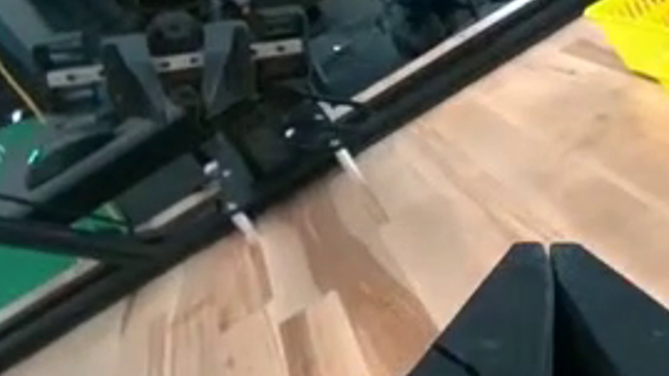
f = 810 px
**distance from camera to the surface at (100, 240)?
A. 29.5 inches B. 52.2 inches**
A

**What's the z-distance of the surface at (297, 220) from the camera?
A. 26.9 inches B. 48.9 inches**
A

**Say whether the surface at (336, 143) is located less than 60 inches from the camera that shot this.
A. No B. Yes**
B

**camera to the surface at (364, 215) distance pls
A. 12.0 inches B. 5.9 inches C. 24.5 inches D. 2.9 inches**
C

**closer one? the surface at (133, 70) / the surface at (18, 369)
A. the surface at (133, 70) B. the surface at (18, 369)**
A

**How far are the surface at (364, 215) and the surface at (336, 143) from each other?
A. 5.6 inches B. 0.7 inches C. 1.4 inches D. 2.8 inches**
A

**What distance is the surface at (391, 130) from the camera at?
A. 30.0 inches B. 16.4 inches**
A

